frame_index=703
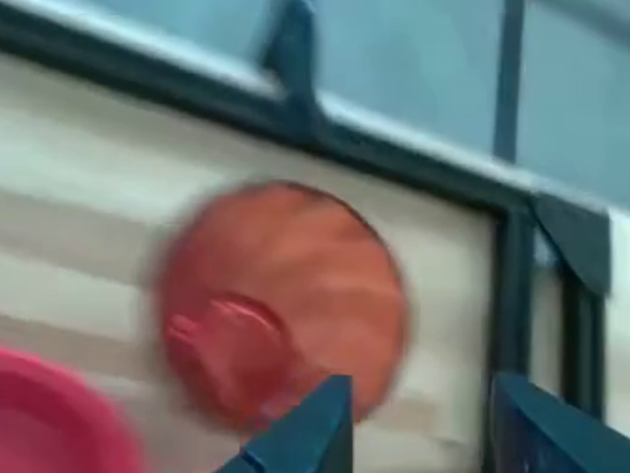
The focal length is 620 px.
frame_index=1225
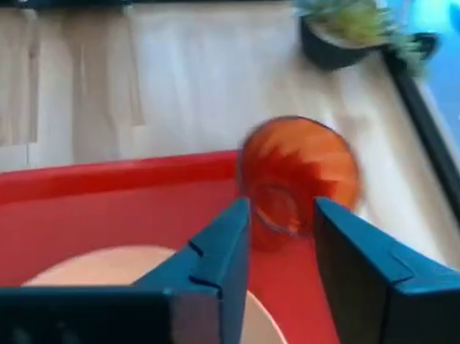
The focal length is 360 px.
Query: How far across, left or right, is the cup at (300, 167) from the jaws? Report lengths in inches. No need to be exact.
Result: 1 to the right
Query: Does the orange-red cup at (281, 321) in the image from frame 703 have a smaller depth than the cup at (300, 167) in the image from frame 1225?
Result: No.
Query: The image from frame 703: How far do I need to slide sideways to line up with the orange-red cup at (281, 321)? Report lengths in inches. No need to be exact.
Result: 2 to the left
